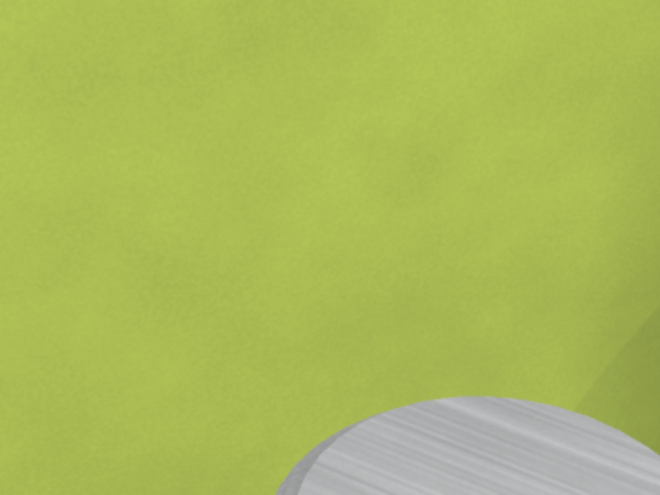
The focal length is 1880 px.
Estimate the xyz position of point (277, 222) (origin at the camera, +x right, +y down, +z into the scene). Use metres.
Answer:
(-0.009, -0.004, 0.315)

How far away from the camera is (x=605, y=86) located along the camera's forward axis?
325 millimetres

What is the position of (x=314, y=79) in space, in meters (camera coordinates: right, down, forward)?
(-0.003, -0.027, 0.302)

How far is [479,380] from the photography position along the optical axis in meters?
0.354

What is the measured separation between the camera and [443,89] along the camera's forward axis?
1.025 ft

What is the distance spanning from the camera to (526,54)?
0.315m

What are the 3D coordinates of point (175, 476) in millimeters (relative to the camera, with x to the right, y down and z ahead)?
(-28, 42, 340)

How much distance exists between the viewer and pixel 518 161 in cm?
32.7

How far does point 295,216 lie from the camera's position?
316 mm

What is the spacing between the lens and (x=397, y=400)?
34.9 centimetres

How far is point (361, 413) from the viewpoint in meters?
0.348

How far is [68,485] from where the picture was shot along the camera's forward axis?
332 millimetres
